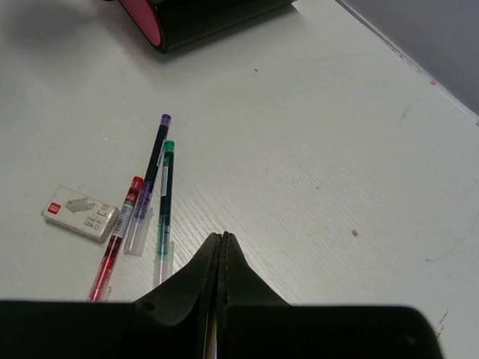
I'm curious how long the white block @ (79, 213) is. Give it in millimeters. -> roughly 56 mm
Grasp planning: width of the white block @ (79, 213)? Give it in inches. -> roughly 1.2 in
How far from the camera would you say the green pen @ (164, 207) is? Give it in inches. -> roughly 12.4 in
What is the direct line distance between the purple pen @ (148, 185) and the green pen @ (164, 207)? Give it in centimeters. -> roughly 2.6 cm
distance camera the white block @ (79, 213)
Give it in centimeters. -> roughly 29.4 cm
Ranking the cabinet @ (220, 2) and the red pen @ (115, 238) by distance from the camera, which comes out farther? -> the cabinet
